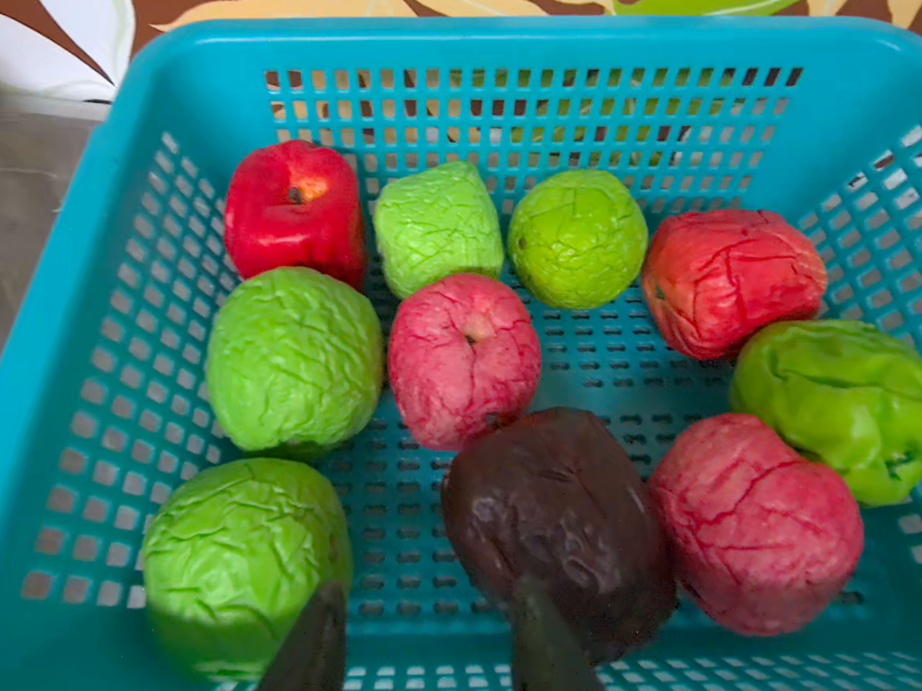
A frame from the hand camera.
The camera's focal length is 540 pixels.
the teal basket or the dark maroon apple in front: The dark maroon apple
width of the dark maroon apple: 6.7 cm
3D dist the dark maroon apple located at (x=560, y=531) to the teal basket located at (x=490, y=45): 18.8 cm
